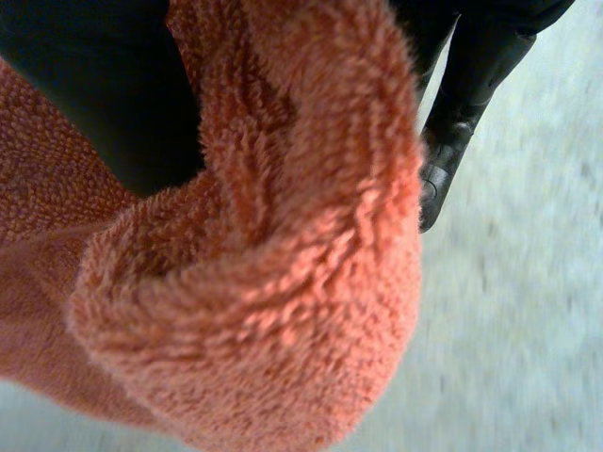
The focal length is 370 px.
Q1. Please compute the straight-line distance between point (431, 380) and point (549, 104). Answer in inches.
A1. 16.3 in

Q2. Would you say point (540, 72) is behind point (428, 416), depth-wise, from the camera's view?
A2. yes

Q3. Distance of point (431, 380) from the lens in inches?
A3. 17.8 in

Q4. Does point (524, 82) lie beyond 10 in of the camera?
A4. yes

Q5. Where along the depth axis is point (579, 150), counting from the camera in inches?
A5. 20.2 in

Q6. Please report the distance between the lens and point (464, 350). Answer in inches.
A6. 18.3 in

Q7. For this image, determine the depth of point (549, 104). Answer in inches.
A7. 20.4 in

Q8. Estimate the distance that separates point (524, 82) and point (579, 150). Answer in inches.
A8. 4.8 in

